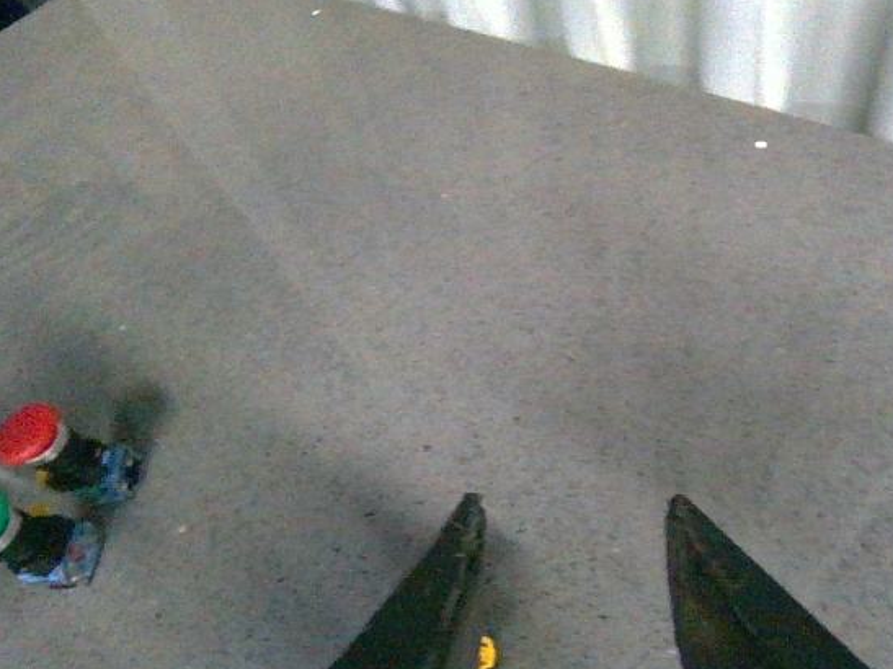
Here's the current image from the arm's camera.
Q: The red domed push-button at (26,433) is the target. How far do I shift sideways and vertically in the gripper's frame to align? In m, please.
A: Go 0.277 m to the left and 0.137 m down.
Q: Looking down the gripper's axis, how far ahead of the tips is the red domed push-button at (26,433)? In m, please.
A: 0.209 m ahead.
